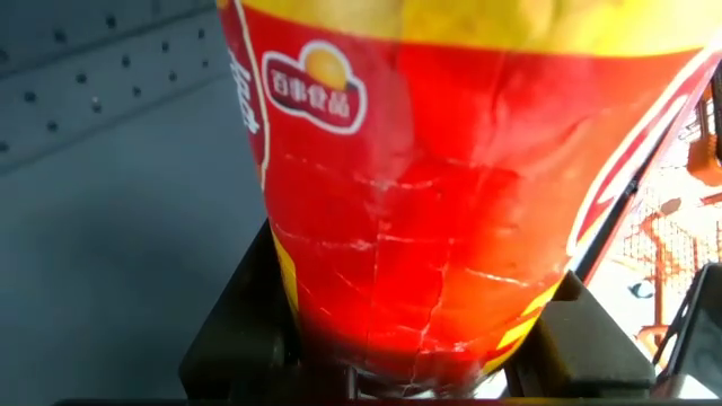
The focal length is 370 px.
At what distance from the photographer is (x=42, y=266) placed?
0.572 ft

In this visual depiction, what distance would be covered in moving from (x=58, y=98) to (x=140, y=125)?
0.041m

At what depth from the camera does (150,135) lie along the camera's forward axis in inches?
8.45

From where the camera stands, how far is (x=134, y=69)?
0.637 feet

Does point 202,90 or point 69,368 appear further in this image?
point 202,90

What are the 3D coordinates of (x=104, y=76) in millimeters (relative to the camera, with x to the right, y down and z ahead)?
(-124, -66, 185)

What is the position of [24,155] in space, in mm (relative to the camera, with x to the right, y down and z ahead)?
(-163, -27, 185)

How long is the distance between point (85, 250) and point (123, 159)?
5.3cm

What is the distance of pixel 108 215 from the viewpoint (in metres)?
0.191

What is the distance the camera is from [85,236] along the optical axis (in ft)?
0.605

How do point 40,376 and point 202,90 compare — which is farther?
point 202,90

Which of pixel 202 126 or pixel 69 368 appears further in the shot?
pixel 202 126

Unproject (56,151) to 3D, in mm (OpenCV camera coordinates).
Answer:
(-156, -31, 196)

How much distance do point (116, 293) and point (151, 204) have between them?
4.8 centimetres

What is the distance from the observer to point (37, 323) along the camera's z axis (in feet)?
0.546

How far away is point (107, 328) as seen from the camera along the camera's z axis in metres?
0.175

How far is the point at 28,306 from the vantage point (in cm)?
16.8

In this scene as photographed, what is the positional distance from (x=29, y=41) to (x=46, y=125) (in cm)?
4.4

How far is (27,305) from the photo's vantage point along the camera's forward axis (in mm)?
168

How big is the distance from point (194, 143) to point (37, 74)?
0.074 metres
